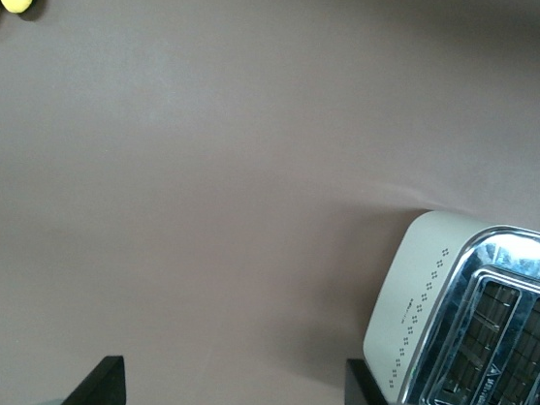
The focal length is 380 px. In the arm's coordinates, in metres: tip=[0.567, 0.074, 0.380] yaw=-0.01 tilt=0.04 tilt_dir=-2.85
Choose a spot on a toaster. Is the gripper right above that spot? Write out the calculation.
Toaster: at (468, 335)
Where the gripper would land: (262, 237)
Gap right in the picture ≈ 0.220 m
Gap up in the picture ≈ -0.083 m
Picture right, in the arm's axes = (cos(yaw), sin(yaw)) = (cos(-0.01), sin(-0.01)) = (1.000, -0.010)
Picture up, in the arm's axes = (-sin(yaw), cos(yaw)) = (0.010, 1.000)
Move = gap right × picture right + gap up × picture up = 0.220 × (1.000, -0.010) + (-0.083) × (0.010, 1.000) = (0.219, -0.085) m
Goal = tip + move = (0.567, 0.074) + (0.219, -0.085) = (0.786, -0.011) m
Length of the move = √(0.219² + (-0.085)²) = 0.235 m
Lined up (within 0.02 m)? 0.235 ≥ 0.02, so no
